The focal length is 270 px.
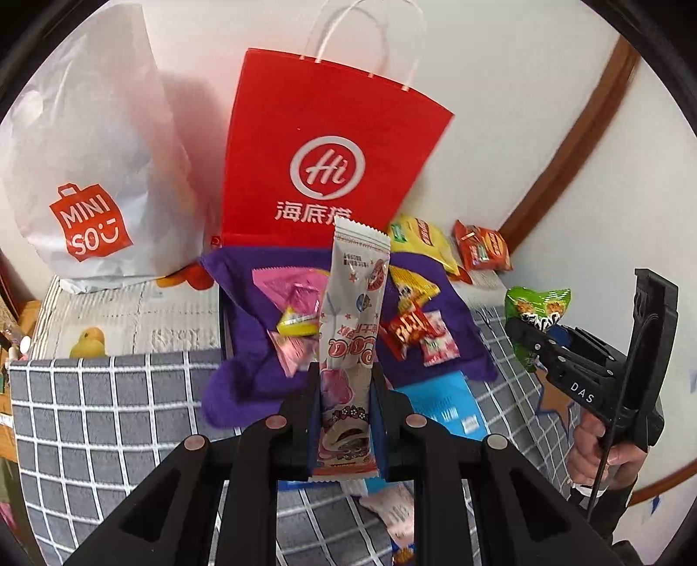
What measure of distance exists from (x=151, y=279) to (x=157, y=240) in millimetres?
75

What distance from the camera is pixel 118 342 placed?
21.5cm

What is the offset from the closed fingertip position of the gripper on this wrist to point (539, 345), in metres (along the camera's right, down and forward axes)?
(0.155, -0.001, 0.039)

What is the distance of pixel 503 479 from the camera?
0.153 feet

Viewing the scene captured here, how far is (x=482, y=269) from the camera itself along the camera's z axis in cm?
57.1

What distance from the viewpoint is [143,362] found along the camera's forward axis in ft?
0.677

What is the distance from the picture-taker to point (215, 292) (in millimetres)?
307

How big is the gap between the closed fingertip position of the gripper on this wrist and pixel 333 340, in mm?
41

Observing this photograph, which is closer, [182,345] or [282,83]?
[282,83]

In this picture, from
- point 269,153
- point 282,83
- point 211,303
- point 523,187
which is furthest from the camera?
point 523,187

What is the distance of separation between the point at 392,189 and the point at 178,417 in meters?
0.350

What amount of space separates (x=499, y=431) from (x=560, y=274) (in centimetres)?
47.3

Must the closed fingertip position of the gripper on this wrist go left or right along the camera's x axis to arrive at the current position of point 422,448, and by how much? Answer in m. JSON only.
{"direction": "right", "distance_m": 0.022}

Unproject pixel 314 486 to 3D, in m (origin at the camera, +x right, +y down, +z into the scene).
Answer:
(-0.027, 0.171, 0.204)

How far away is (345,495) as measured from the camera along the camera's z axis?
8.17 inches

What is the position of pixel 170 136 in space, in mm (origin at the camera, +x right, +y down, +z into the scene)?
(-176, -169, 190)

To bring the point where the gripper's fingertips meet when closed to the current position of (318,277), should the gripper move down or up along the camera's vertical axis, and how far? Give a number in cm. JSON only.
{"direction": "up", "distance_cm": 6.1}

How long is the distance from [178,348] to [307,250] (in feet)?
0.677

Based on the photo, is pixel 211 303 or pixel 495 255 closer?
pixel 211 303

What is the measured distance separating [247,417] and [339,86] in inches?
12.26

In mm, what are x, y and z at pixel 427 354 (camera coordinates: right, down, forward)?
(109, 68, 333)

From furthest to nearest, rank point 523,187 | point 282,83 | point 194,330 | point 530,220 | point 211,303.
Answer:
point 530,220 > point 523,187 > point 211,303 > point 194,330 > point 282,83

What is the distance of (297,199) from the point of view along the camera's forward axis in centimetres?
29.7

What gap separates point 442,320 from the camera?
0.371 meters

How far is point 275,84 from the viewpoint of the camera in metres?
0.173

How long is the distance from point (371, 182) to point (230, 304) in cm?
22.0
